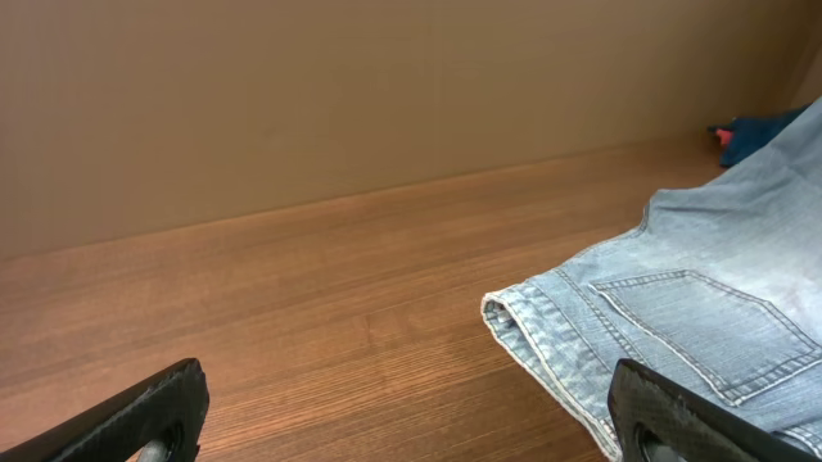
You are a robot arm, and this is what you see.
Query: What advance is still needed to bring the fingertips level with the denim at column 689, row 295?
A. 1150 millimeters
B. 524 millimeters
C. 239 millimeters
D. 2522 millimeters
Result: C
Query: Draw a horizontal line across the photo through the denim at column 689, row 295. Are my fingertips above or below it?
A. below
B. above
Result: A
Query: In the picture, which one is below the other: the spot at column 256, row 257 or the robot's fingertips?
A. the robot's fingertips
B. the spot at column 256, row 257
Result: A
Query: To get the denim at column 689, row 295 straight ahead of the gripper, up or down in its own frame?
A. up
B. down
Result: B
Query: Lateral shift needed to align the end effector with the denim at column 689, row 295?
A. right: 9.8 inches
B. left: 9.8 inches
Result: A
